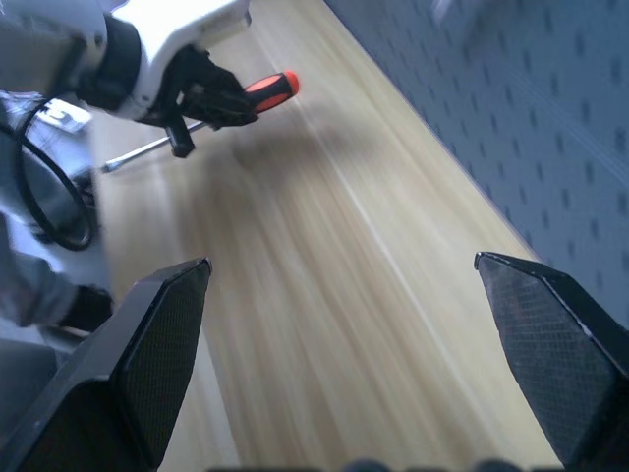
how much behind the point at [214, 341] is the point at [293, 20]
~8.3 inches
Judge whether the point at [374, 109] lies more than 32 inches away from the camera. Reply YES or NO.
NO
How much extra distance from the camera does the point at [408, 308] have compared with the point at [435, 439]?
~1.8 inches
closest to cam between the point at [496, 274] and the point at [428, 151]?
the point at [496, 274]
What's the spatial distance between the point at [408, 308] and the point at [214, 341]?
~5.6 inches
